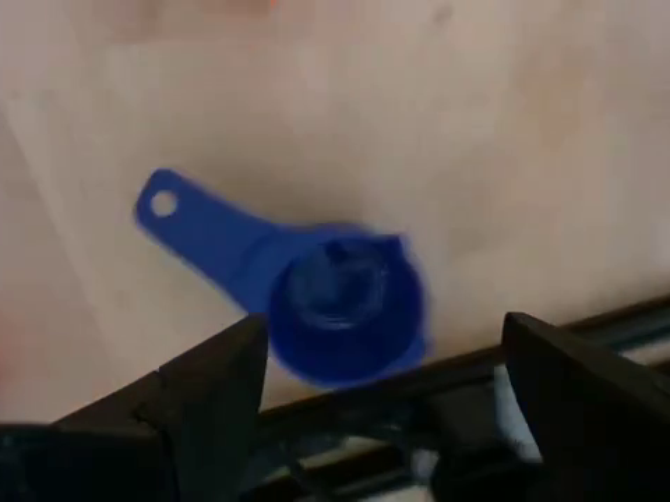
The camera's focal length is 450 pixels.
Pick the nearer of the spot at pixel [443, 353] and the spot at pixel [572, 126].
the spot at pixel [572, 126]
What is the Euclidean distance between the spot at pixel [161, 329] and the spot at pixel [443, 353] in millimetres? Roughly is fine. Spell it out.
one hundred sixty-eight millimetres
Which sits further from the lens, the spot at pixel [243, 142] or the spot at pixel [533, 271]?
the spot at pixel [533, 271]
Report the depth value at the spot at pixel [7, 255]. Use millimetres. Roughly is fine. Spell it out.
two hundred eleven millimetres
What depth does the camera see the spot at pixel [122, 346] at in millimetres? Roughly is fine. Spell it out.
two hundred thirty-nine millimetres
